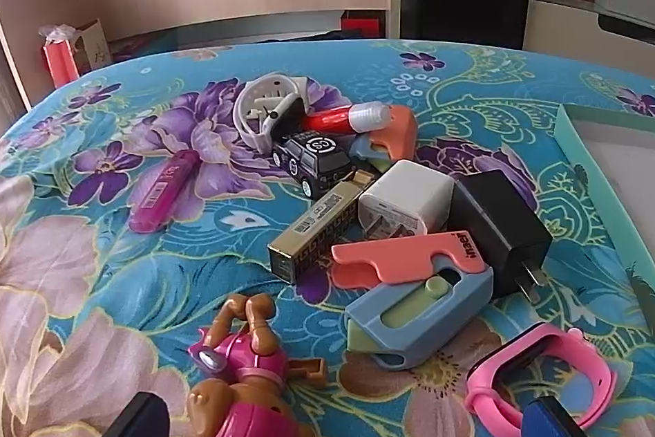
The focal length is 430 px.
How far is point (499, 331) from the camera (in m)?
0.19
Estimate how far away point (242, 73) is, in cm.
39.0
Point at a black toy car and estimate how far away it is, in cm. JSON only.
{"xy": [309, 157], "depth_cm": 24.3}
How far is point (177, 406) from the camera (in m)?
0.17
